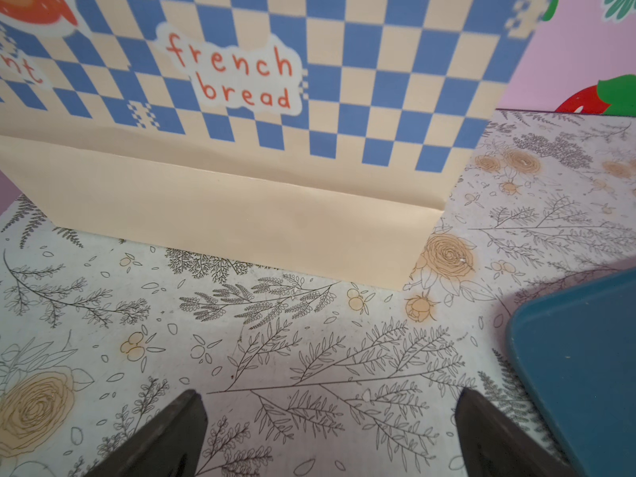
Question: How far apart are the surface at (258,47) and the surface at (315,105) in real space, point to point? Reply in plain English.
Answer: The distance is about 2.5 cm.

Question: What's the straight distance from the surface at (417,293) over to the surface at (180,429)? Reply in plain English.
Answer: About 15.0 cm, straight-line.

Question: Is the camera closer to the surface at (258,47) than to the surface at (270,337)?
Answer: Yes

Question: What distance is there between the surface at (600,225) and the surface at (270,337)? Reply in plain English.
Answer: My estimate is 28.4 cm.

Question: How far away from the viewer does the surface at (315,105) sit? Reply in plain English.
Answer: Roughly 10.5 cm from the viewpoint.

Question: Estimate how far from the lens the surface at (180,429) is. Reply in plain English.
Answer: Depth: 8.3 cm.

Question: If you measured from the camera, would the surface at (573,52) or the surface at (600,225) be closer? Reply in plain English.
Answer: It looks like the surface at (600,225) is nearer.

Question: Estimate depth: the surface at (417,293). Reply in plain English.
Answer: It's 18.1 cm away.

